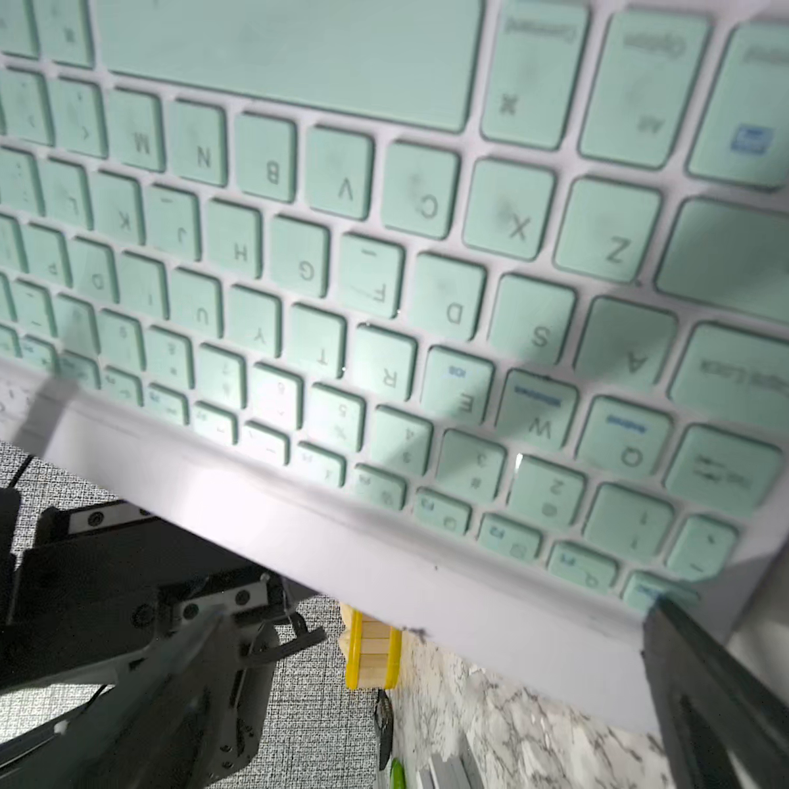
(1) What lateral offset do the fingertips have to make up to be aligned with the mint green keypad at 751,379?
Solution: 2.0 inches to the right
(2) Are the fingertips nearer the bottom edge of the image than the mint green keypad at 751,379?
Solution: yes
